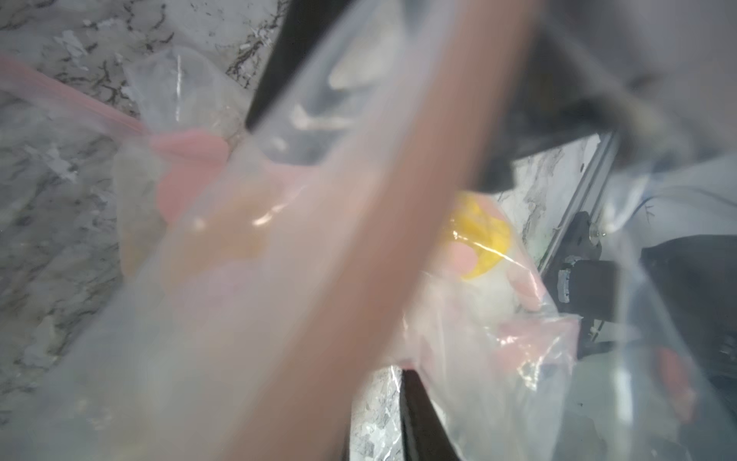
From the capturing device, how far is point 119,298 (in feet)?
0.402

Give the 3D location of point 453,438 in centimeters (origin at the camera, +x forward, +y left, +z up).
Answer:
(22.0, -6.9, -16.2)

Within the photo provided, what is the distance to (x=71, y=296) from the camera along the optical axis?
0.114 meters

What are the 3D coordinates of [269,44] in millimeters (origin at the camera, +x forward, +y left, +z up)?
(160, 63, 110)

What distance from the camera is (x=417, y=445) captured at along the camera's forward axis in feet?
0.208

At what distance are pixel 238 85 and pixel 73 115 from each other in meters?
0.073

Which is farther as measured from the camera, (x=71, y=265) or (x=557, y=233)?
(x=557, y=233)

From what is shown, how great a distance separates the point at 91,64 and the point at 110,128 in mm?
28

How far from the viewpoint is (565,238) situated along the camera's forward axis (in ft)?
1.111

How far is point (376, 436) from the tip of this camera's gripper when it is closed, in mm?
126

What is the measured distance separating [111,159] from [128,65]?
45 mm

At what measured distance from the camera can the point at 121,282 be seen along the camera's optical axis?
123 millimetres

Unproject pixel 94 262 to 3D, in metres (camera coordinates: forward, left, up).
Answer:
(0.118, 0.127, -0.012)

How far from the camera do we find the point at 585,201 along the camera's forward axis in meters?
0.369

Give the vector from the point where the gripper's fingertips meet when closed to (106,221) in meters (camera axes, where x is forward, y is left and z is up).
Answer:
(0.025, 0.124, 0.056)

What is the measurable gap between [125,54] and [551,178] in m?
0.399

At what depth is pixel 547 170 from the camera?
32.0 cm

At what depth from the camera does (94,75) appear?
0.395 ft

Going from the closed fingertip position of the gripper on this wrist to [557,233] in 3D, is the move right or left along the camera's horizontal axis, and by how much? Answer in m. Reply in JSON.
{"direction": "right", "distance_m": 0.237}

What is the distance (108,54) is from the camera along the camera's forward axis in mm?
123

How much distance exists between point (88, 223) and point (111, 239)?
0.035 ft

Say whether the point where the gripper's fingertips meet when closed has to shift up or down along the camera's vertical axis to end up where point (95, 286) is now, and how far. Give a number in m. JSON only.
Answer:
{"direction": "up", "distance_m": 0.029}

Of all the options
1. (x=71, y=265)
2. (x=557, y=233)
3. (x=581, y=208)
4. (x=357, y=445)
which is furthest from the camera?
(x=581, y=208)

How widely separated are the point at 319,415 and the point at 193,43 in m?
0.179

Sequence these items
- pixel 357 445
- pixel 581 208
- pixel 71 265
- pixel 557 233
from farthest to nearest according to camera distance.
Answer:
pixel 581 208, pixel 557 233, pixel 357 445, pixel 71 265
